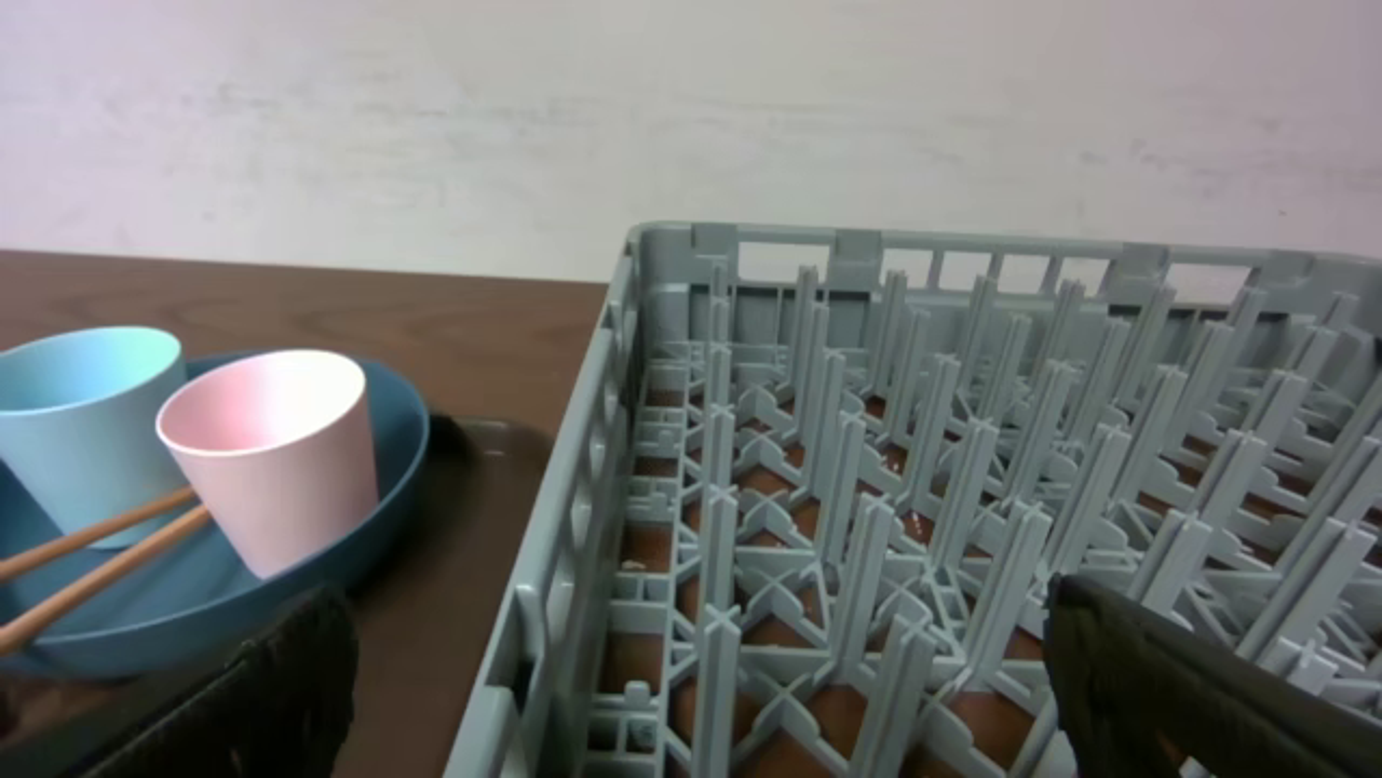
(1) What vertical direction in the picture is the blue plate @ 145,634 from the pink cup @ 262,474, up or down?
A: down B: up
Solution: A: down
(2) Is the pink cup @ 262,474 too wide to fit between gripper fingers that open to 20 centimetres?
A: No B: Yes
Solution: A: No
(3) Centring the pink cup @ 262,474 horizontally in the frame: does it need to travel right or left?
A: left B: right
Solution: B: right
